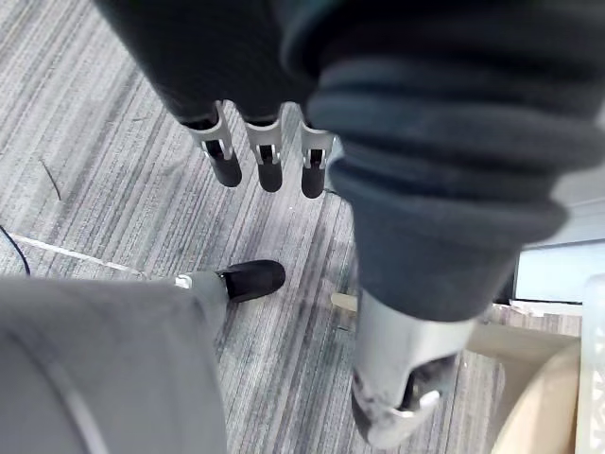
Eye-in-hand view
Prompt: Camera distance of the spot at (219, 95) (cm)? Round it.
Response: 7 cm

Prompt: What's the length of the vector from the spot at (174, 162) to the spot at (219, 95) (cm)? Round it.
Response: 53 cm

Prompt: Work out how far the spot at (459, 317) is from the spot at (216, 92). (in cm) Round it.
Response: 8 cm

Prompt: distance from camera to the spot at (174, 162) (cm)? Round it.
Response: 53 cm

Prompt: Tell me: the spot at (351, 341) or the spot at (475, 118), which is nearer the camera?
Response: The spot at (475, 118)

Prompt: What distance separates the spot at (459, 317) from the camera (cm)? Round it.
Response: 7 cm

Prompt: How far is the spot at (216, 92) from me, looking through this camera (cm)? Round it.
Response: 7 cm

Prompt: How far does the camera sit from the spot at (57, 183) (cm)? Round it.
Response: 48 cm

